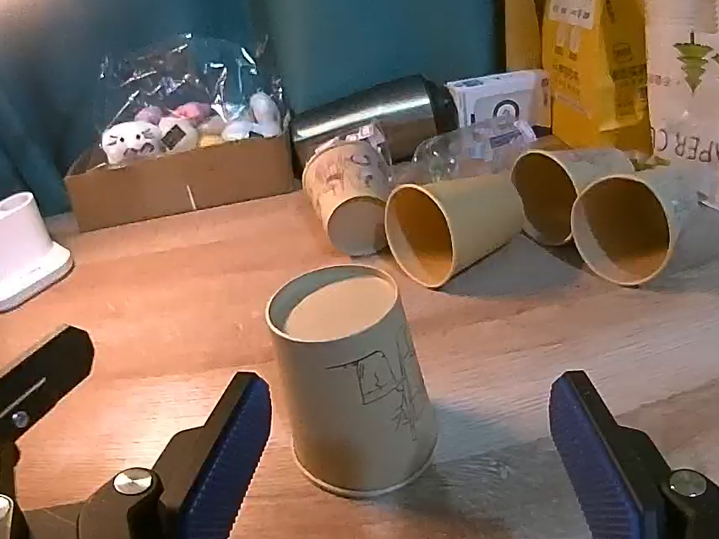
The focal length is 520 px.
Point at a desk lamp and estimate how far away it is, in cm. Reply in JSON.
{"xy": [16, 258], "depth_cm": 40.7}
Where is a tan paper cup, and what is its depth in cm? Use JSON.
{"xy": [363, 418], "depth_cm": 19.9}
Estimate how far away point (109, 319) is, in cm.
35.8
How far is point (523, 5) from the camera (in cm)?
55.0
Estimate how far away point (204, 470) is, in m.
0.082
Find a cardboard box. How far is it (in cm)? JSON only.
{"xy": [222, 174], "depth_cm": 52.3}
